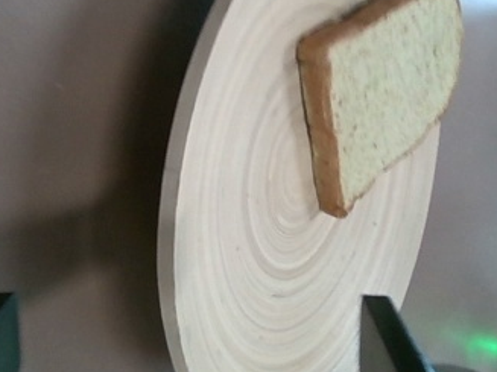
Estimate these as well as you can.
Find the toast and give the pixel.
(x=391, y=94)

